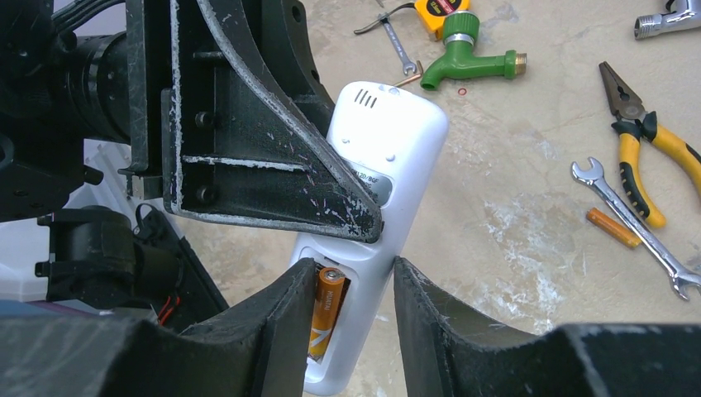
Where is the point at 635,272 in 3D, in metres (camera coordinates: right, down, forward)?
(0.223, 0.055, 0.284)

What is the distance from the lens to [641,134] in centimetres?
30.5

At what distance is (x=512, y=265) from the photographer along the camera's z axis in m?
0.317

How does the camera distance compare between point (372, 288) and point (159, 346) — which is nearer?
point (159, 346)

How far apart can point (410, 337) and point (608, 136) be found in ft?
1.071

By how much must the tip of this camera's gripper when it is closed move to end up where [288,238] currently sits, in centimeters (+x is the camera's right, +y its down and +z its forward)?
(-7.5, 1.3, 25.6)

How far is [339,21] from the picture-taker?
19.11 inches

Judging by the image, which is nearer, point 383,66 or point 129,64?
point 129,64

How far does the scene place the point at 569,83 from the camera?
351mm

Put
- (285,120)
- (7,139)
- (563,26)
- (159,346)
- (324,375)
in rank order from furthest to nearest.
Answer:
1. (563,26)
2. (7,139)
3. (324,375)
4. (285,120)
5. (159,346)

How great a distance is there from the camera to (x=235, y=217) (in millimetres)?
137

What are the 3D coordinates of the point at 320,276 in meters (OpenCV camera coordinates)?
(-0.015, 0.029, 0.142)

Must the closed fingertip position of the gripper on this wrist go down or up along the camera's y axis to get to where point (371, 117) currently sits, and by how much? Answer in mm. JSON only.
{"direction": "up", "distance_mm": 57}

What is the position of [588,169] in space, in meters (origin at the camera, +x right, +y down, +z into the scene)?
(0.207, -0.030, 0.318)

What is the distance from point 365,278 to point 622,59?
36.1cm

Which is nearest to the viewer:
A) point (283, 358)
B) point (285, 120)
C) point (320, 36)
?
point (283, 358)

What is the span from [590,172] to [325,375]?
0.291 metres

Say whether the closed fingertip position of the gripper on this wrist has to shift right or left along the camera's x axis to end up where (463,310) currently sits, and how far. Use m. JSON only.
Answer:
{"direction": "right", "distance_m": 0.028}

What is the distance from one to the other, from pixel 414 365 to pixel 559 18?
42.1 cm

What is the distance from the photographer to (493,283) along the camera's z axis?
0.318 m

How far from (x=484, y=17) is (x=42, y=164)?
429 millimetres

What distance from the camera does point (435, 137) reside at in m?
0.131

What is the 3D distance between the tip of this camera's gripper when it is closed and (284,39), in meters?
0.107

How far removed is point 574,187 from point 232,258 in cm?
36.6

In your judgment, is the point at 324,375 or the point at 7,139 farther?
the point at 7,139

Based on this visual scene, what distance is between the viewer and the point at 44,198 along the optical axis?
20.9 centimetres

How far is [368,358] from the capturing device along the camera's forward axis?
0.335 metres
